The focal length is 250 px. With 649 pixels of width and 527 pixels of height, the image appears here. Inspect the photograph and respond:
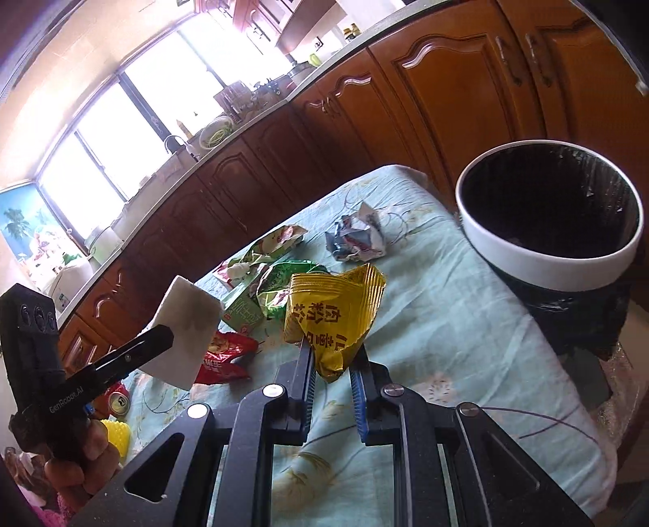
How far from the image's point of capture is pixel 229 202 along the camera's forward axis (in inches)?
53.07

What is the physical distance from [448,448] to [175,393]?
36.4 cm

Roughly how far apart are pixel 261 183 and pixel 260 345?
132.4cm

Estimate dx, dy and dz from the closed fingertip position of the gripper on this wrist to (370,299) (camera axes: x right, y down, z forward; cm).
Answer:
(1.9, -2.6, -0.7)

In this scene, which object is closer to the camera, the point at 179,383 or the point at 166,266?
the point at 179,383

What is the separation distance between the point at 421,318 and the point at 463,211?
0.312ft

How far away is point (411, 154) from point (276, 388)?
909mm

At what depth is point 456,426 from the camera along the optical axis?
6.4 cm

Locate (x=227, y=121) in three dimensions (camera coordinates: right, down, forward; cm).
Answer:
(-72.6, -112.0, 142.1)

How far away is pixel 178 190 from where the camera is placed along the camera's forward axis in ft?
3.927

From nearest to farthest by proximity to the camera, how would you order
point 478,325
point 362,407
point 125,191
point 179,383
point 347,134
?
point 362,407
point 478,325
point 179,383
point 347,134
point 125,191

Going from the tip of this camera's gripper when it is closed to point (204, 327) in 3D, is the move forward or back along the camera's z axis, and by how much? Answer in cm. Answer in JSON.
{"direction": "forward", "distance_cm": 5.9}

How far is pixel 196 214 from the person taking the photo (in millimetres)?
1296

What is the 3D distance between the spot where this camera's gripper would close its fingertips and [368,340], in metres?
0.064

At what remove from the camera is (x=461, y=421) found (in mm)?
63

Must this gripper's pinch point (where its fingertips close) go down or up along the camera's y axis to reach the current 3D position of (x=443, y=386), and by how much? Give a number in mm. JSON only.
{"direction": "down", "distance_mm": 30}

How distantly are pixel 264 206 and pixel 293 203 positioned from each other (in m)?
0.184

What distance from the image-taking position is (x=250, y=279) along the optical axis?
279mm

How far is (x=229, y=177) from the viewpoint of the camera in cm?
128.7

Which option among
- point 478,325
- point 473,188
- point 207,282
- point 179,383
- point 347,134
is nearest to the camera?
point 478,325

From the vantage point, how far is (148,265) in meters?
1.275

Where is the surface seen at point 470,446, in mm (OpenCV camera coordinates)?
(41, 49, 52)

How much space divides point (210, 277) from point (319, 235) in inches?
11.65

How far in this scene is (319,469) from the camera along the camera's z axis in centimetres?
12.7

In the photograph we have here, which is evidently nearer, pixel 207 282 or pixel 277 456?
pixel 277 456

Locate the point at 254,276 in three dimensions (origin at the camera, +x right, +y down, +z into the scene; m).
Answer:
(-0.086, -0.002, 0.277)

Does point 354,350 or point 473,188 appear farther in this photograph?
point 473,188
